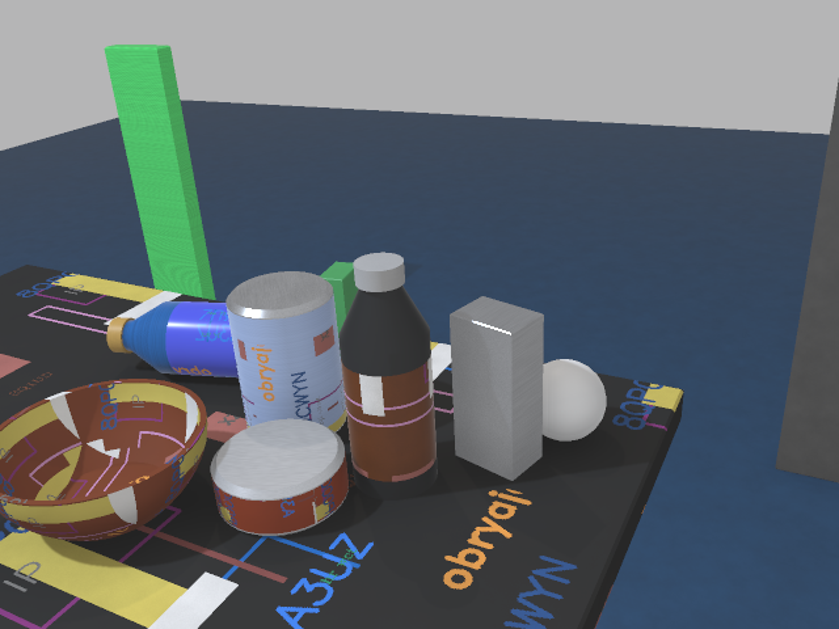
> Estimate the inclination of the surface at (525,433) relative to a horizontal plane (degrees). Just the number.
90
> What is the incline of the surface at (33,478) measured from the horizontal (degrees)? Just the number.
50
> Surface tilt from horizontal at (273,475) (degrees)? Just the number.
0
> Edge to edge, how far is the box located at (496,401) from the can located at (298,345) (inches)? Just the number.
3.5
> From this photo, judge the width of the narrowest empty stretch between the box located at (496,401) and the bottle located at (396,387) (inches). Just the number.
0.6
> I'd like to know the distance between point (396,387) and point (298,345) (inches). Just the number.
3.6
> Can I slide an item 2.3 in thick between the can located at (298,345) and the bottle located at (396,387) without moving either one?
No
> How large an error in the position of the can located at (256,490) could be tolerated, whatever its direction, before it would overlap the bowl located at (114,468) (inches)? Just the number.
0.3
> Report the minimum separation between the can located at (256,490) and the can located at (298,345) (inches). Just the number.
0.3
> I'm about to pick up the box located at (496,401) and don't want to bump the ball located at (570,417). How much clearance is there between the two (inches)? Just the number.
0.2
